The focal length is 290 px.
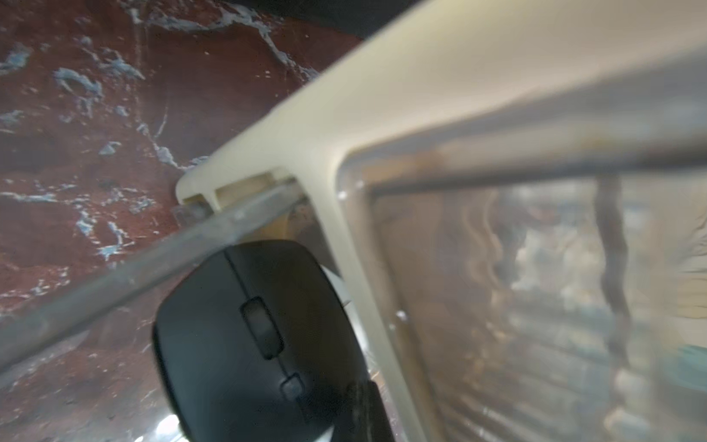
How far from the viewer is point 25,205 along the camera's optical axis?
13.7 cm

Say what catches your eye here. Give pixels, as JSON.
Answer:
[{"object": "black mouse", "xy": [256, 356]}]

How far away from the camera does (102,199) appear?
153mm

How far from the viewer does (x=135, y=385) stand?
161 mm

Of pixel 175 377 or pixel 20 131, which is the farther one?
pixel 20 131

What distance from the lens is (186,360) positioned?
0.081 m

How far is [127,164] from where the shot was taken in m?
0.159

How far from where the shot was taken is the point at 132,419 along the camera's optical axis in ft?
0.526

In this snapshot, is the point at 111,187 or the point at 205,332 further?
the point at 111,187

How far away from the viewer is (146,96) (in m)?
0.164

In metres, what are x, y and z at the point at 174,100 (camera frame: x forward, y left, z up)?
(0.173, 0.104, 0.065)

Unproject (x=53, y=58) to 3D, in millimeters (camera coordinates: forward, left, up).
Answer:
(143, 142, 72)

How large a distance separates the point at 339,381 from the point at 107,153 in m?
0.160

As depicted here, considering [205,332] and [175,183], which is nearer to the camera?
[205,332]

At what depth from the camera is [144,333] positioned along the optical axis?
16.4 centimetres

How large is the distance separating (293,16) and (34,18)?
5.38 inches

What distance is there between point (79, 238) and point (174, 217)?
0.042 m

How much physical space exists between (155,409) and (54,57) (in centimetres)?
17.8
